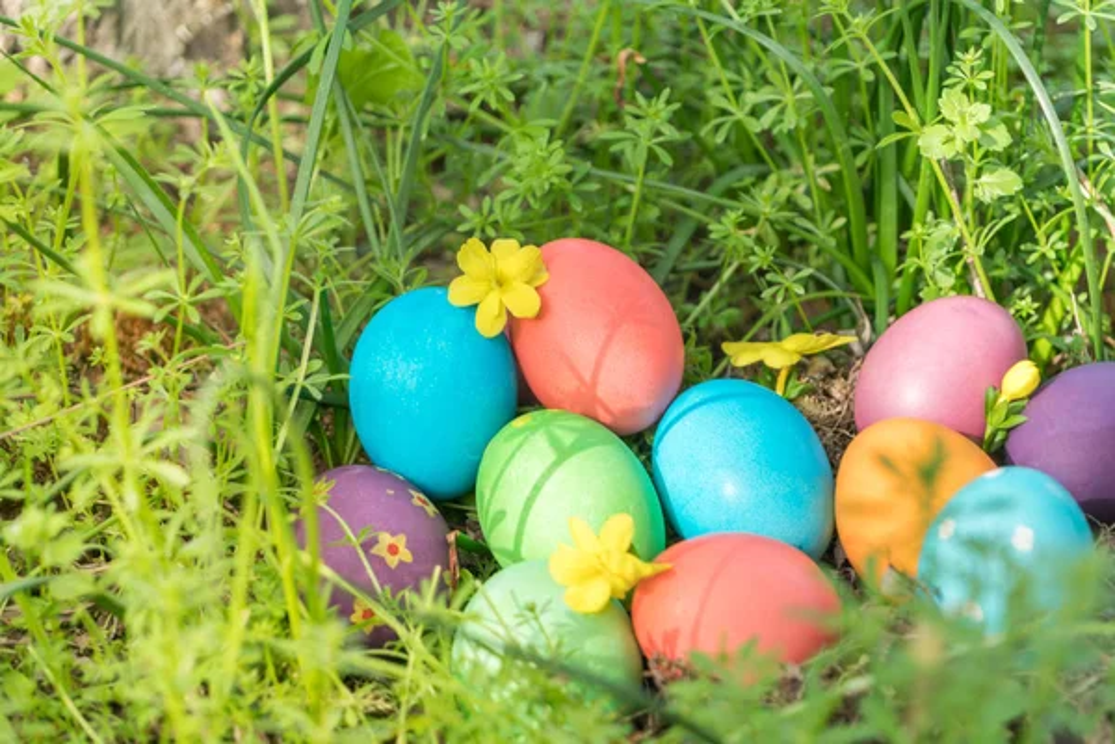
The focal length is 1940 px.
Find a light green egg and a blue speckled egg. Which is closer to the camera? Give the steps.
Light green egg: pixel (545, 631), depth ≈ 46.1 cm
Blue speckled egg: pixel (430, 391), depth ≈ 52.1 cm
Comparison: 46.1 < 52.1
Answer: light green egg
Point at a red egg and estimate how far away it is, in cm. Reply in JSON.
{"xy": [734, 601], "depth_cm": 46.6}
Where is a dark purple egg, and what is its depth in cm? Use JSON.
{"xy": [380, 540], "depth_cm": 50.7}
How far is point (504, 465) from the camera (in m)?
0.513
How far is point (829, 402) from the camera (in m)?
0.571
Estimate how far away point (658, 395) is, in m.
0.531
